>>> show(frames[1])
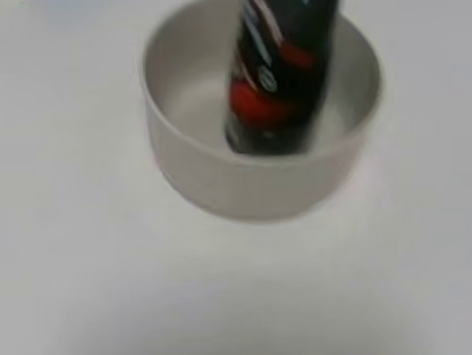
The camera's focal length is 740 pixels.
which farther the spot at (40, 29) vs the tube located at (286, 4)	The spot at (40, 29)
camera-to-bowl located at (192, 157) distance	32.9 cm
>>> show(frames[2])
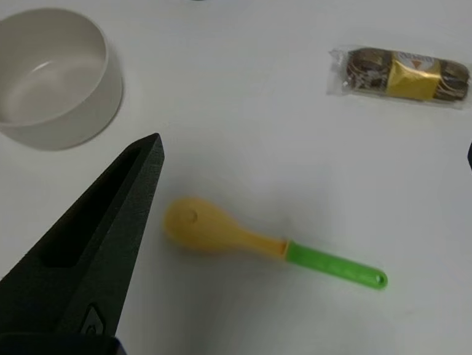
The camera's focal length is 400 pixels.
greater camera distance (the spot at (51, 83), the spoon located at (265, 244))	The spot at (51, 83)
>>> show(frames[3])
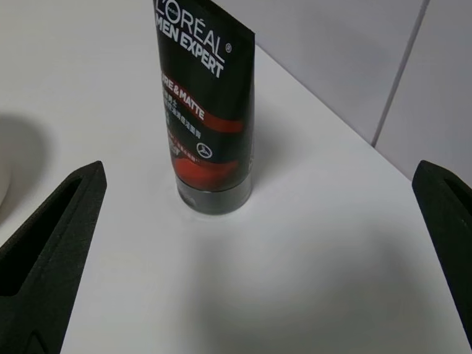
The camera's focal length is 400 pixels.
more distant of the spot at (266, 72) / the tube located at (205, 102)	The spot at (266, 72)
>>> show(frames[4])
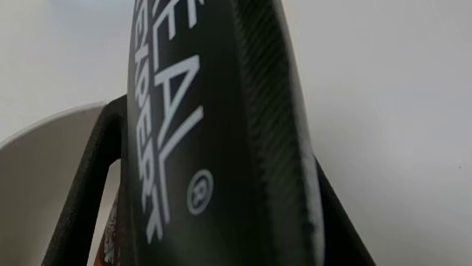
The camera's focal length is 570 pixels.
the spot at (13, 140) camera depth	15.6 cm
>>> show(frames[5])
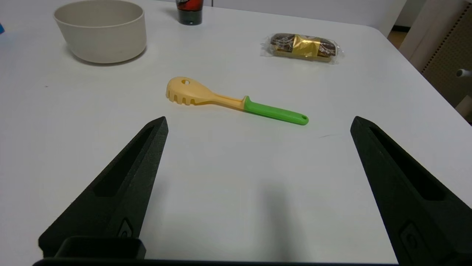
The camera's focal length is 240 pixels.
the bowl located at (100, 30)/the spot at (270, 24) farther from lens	The spot at (270, 24)
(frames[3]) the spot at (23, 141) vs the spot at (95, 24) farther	The spot at (95, 24)
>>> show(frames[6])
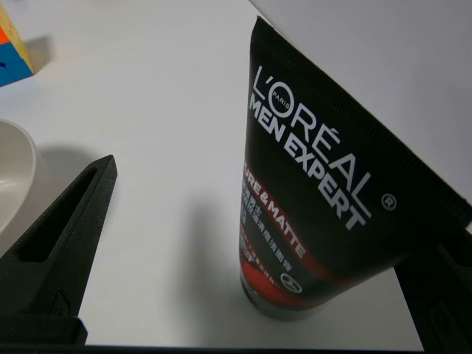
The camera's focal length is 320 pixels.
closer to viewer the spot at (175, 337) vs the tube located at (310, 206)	The tube located at (310, 206)
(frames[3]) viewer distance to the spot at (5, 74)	34.6 cm
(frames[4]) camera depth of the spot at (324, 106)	25.0 cm
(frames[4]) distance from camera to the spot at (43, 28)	26.8 cm
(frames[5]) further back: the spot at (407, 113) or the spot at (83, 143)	The spot at (407, 113)
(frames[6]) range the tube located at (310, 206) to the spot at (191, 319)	12.2 cm
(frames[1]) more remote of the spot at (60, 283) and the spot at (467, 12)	The spot at (467, 12)
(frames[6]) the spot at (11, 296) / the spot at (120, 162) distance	18.2 cm
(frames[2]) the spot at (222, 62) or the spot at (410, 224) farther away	The spot at (222, 62)
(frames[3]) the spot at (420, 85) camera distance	22.6 cm
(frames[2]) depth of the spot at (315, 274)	29.5 cm
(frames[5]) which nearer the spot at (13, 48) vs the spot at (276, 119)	The spot at (276, 119)
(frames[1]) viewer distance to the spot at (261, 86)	35.2 cm
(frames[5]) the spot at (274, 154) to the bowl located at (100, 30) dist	26.0 cm
